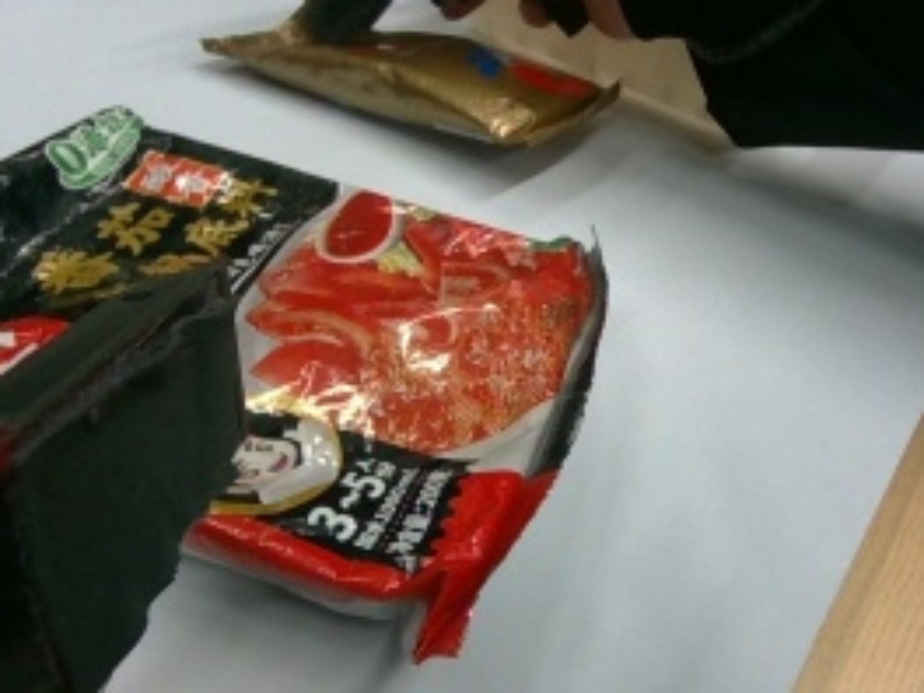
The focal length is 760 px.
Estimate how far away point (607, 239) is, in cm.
30.9
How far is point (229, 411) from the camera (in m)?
0.089
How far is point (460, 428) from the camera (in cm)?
17.7
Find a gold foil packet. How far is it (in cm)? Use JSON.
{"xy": [435, 82], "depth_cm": 34.5}
